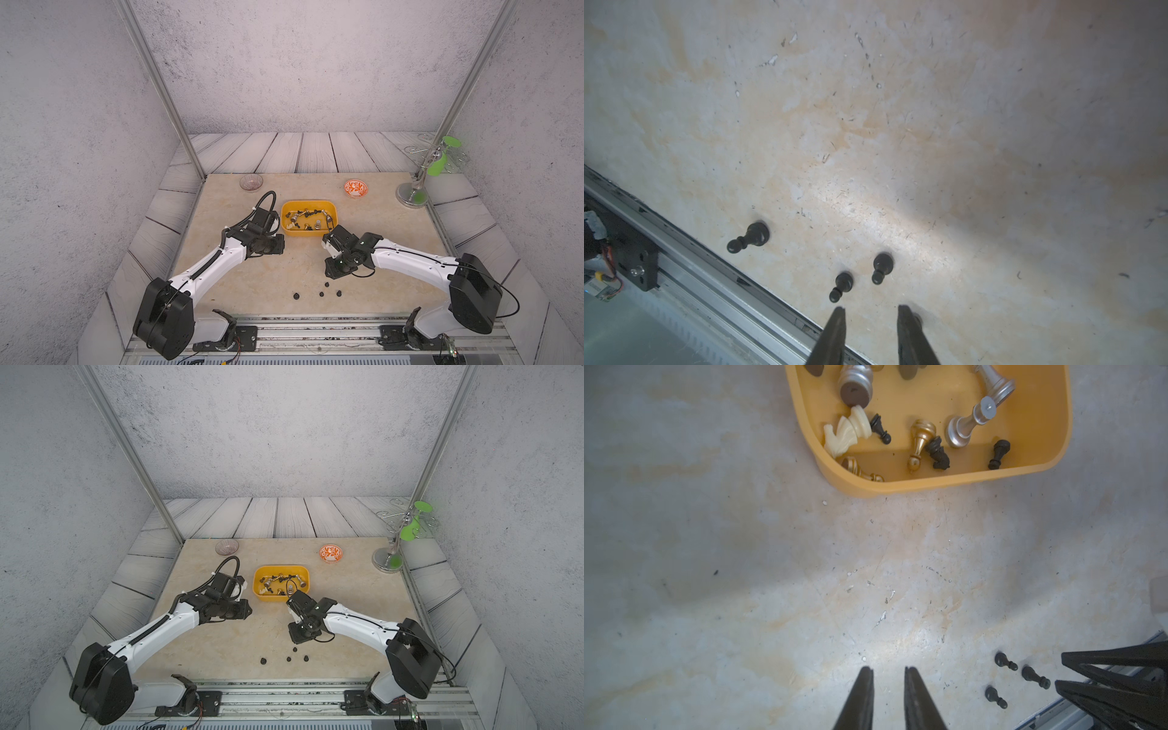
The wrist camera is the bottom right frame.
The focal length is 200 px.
Between pixel x=924, y=396 and pixel x=777, y=490, the one lying at greater depth is pixel x=924, y=396.
In camera coordinates, pixel x=1122, y=521 has a depth of 33.5 cm.
From the lens, pixel x=654, y=533 is about 14.6 cm away.
Depth-wise, pixel x=1038, y=398 exceeds pixel x=707, y=701 by 5.0 cm.
